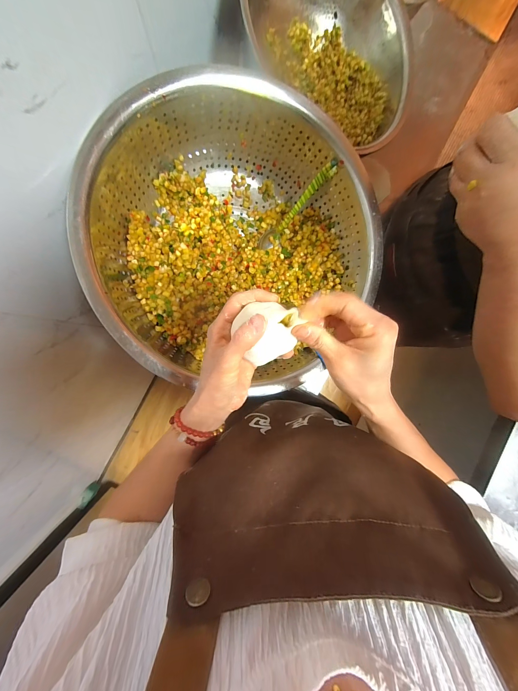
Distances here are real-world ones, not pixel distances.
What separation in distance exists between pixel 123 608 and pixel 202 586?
0.055 meters

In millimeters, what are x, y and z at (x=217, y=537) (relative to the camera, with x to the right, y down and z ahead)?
(-29, 135, 180)

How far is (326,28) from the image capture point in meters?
0.522

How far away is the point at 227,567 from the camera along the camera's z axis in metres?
0.166

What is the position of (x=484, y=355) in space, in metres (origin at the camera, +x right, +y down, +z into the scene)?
(0.279, 0.013, 0.318)

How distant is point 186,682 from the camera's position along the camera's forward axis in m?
0.129

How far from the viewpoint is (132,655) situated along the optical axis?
0.477 feet

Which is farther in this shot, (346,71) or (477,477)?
(477,477)

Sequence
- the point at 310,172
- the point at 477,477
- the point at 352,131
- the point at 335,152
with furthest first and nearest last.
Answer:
the point at 477,477 > the point at 352,131 > the point at 310,172 > the point at 335,152

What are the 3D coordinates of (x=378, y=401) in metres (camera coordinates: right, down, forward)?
(0.104, 0.049, 0.225)

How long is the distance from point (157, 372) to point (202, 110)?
38.9 cm

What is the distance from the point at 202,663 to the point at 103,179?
18.52 inches

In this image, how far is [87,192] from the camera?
322 mm

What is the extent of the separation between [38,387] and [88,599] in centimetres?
42.5

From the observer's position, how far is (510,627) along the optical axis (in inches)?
5.79

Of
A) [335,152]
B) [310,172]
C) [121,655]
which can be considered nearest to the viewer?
[121,655]

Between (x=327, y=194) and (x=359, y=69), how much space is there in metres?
0.308

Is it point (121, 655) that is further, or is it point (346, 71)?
point (346, 71)

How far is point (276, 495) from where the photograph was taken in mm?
205

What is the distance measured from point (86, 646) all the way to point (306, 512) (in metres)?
0.154

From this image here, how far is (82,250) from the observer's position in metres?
0.327

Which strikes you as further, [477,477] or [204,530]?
[477,477]

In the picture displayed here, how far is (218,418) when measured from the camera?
255 millimetres
